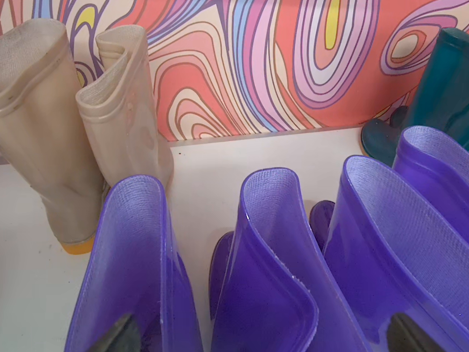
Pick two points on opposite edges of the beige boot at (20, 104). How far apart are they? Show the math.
Actual size ≈ 23.9 cm
Edges: (3, 35), (54, 234)
Size in the image = sqrt((54 - 3)^2 + (234 - 35)^2) = 205 px
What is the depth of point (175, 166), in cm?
58.9
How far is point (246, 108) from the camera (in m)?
0.667
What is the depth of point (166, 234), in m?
0.181
